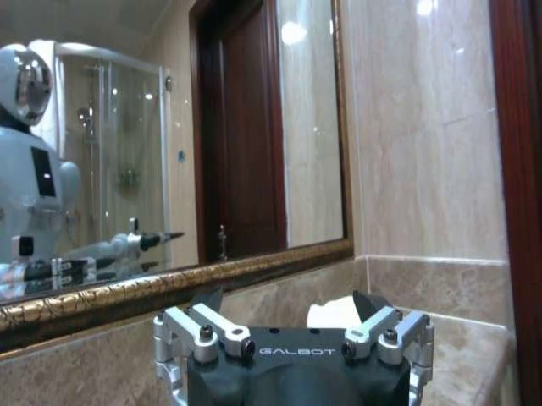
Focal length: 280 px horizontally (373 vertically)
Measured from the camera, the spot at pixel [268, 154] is 1.39 m away.
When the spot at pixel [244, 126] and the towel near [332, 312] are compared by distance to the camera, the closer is the towel near [332, 312].
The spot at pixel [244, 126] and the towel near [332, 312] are 1.16 m apart.
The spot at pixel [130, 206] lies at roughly 2.38 m from the camera.
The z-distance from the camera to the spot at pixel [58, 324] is 0.37 m.
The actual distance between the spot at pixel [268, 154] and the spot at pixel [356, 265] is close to 0.68 m.
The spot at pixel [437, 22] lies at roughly 0.79 m from the camera.
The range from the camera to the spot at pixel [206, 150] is 1.73 m.
